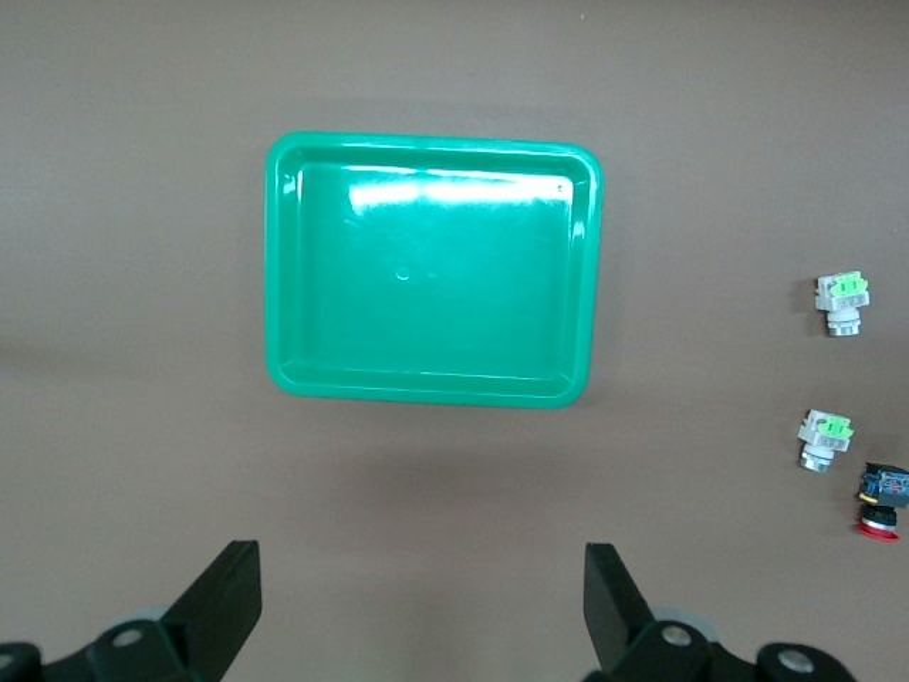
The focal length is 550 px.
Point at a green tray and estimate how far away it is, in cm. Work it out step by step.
Pixel: (433, 269)
Edges: (264, 262), (596, 277)
Size in the image = √((596 − 264)² + (277 − 262)²) = 332 px
True size ≈ 33.4 cm
Distance from the camera = focal length × true size ÷ size in the image = 550 × 33.4 ÷ 332 = 55.3 cm
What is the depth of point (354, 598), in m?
0.644
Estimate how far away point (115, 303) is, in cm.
59.4
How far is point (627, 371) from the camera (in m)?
0.594
